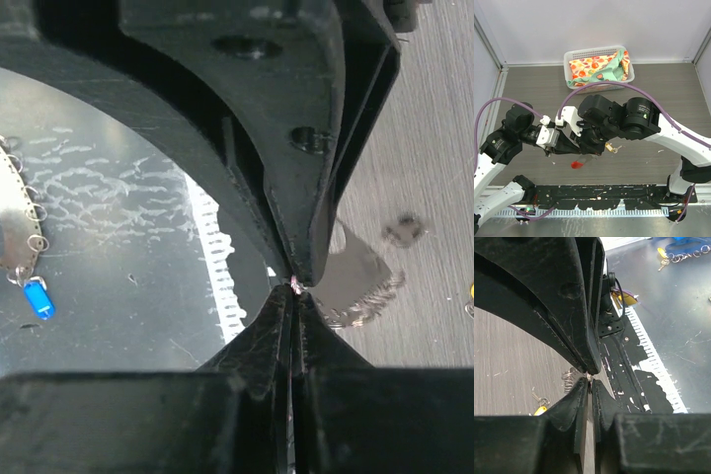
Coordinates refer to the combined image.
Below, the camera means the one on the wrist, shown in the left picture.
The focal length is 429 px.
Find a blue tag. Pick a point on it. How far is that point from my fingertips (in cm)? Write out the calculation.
Where the fingertips would meet: at (292, 294), depth ~ 14.9 cm
Blue tag: at (37, 299), depth ~ 51.6 cm
Forward = object depth - fingertip depth = 51.6 - 14.9 = 36.7 cm
Right of the fingertips ~ -31.7 cm
Down from the fingertips ~ 5.2 cm
Distance = sqrt(forward**2 + right**2 + down**2) = sqrt(36.7**2 + (-31.7)**2 + 5.2**2) = 48.8 cm
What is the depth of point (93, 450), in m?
0.030
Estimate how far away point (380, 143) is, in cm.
44.4
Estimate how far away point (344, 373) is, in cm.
3.4
